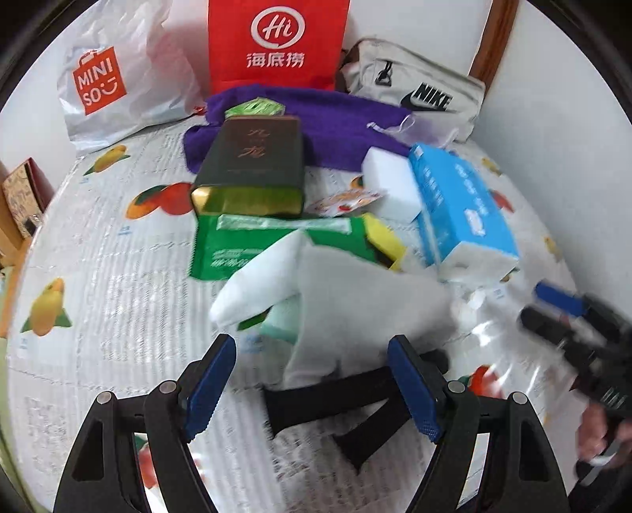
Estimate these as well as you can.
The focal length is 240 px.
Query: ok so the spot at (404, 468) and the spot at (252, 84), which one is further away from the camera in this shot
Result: the spot at (252, 84)
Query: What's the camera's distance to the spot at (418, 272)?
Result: 180 mm
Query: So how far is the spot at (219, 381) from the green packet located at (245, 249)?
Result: 85 mm
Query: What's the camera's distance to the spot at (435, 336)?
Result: 144 mm
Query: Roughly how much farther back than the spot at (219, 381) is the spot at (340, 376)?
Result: 45 mm
